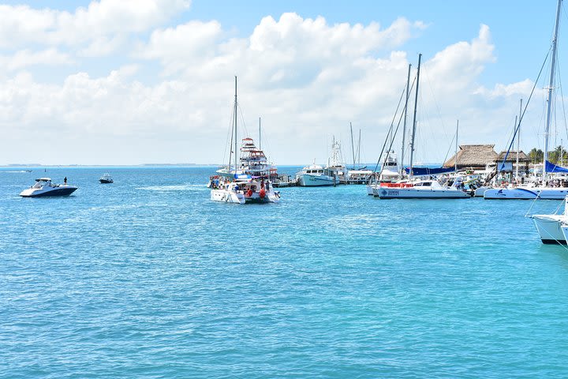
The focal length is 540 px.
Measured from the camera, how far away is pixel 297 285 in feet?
74.9

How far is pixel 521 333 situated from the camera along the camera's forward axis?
55.0 feet

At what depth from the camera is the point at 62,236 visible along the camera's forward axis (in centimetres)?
3922

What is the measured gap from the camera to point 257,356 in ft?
48.9

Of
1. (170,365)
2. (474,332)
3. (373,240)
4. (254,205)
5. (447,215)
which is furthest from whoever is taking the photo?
(254,205)

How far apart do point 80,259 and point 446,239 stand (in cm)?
2317

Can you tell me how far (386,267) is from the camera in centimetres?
2673

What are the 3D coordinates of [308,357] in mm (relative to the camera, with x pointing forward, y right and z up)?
(14797, 676, -4559)

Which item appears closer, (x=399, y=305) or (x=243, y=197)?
(x=399, y=305)

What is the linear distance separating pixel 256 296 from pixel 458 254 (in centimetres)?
1452

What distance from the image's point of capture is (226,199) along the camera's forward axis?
67.7m

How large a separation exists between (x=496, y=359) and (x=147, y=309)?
1155 cm

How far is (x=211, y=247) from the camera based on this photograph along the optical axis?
33750 mm

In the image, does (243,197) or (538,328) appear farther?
(243,197)

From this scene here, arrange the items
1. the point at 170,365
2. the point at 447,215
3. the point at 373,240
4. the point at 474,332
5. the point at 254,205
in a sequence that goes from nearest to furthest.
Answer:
1. the point at 170,365
2. the point at 474,332
3. the point at 373,240
4. the point at 447,215
5. the point at 254,205

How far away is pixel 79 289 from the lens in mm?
22281

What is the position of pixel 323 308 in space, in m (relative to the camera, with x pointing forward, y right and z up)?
(19.30, 1.38, -4.21)

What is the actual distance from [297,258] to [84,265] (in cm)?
1103

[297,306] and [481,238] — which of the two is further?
[481,238]

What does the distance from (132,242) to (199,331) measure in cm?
2096

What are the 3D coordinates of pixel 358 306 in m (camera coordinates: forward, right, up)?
(19.55, 2.68, -4.21)

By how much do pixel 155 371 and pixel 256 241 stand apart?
2230 cm

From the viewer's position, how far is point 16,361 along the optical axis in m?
14.7
